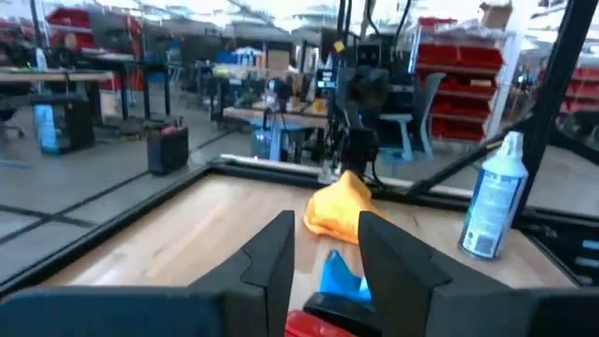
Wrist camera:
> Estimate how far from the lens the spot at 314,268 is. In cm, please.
45 cm
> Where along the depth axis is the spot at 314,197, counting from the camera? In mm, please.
589 mm
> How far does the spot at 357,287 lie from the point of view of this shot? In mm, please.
352 mm
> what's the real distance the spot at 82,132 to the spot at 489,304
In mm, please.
4053 mm
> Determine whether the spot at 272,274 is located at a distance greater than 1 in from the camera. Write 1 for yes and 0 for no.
1
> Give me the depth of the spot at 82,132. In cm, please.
327 cm
